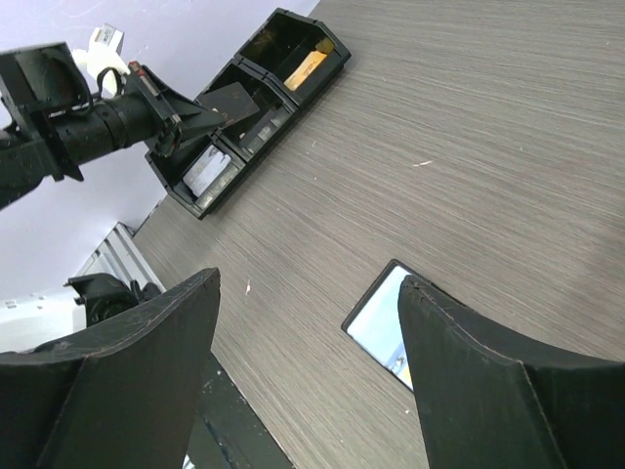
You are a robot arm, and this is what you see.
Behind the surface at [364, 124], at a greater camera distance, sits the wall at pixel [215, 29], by 165 mm.
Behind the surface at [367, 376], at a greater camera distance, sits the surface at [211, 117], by 100 mm.
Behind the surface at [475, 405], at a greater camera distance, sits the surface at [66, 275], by 699 mm.
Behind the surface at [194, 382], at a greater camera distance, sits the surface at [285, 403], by 326 mm.
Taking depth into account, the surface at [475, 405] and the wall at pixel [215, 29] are 809 mm apart.
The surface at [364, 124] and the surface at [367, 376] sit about 350 mm from each other.
